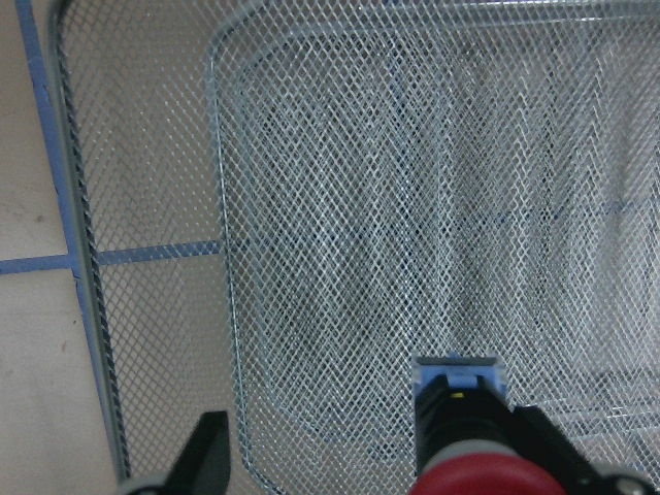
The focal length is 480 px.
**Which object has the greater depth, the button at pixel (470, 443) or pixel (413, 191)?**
Pixel (413, 191)

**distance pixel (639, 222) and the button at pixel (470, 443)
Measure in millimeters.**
259 mm

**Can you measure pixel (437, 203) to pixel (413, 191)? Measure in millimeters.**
19 mm

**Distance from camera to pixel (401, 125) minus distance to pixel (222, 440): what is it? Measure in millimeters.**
168 mm

